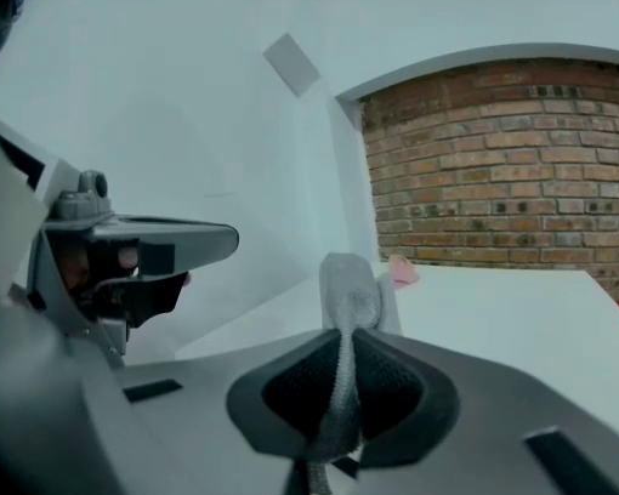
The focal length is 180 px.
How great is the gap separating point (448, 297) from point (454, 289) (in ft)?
0.134

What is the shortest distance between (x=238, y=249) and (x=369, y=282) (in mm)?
481

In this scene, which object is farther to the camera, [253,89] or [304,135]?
[304,135]

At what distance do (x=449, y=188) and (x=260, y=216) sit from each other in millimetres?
665

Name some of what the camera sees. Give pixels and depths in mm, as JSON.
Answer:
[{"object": "grey cloth", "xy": [348, 294], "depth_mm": 115}]

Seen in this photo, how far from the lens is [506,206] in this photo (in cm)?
38.5

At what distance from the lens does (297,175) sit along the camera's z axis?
0.678 m

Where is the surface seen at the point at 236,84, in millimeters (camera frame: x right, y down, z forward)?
(-267, -522, 474)

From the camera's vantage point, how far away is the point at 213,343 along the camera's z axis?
35.2 centimetres

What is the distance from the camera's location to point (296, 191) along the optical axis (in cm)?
67.6

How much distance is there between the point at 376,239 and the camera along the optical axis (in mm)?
789

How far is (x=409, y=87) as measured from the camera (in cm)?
49.2

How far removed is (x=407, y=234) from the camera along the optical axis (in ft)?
2.232

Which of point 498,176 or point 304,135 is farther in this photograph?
point 304,135

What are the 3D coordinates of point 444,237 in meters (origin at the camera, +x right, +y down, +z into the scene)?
(0.507, -0.036, 0.572)

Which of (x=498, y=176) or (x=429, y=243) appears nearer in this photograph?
(x=498, y=176)

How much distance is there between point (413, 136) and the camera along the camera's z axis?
0.551 meters

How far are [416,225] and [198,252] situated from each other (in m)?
0.728
